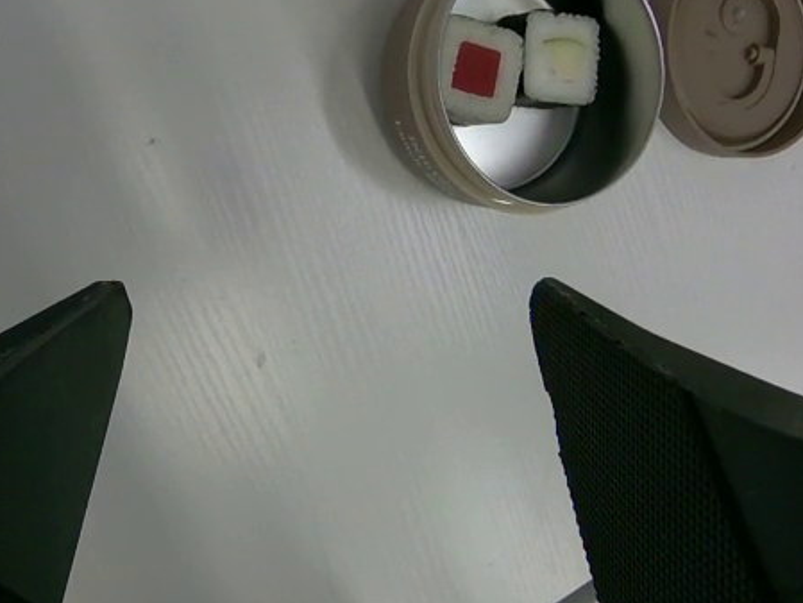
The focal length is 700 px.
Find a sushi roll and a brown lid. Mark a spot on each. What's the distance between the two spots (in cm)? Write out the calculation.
Sushi roll: at (481, 54), depth ~ 29.3 cm
Brown lid: at (744, 9), depth ~ 36.9 cm
Gap across the image ~ 16.4 cm
Depth gap = 36.9 - 29.3 = 7.6 cm
Distance = sqrt(gap across the image**2 + depth gap**2) = sqrt(16.4**2 + 7.6**2) = 18.1 cm
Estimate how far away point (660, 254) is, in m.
0.370
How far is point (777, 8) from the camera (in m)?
0.373
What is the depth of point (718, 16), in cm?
36.3
